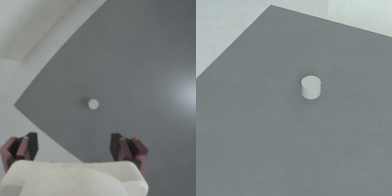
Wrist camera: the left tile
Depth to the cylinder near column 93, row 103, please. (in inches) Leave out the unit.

17.0

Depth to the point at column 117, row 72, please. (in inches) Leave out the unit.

17.7

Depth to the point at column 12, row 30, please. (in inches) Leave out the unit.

24.4

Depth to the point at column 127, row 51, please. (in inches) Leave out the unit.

17.4

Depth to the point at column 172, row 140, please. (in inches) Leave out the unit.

20.6

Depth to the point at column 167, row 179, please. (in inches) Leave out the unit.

22.0

